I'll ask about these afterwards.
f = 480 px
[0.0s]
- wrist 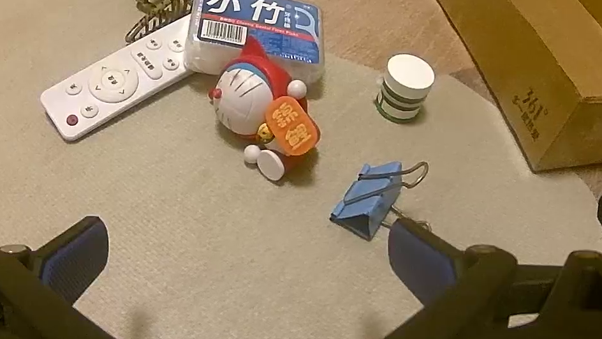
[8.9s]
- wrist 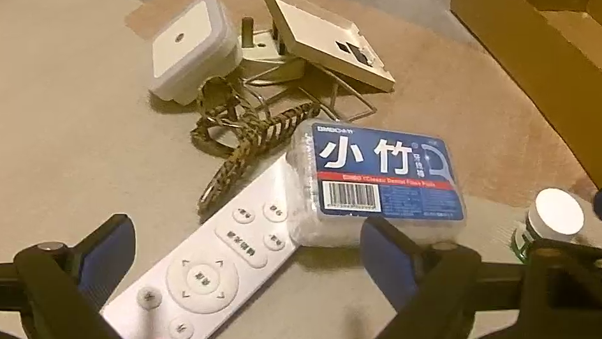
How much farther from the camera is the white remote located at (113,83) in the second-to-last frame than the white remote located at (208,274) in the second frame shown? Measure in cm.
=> 8
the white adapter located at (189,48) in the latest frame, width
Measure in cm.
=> 7
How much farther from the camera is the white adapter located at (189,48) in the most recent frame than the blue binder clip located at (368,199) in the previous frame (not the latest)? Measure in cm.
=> 6
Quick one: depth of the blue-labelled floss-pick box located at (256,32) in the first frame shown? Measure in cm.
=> 28
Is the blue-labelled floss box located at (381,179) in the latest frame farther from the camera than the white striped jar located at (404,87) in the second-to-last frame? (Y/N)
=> N.
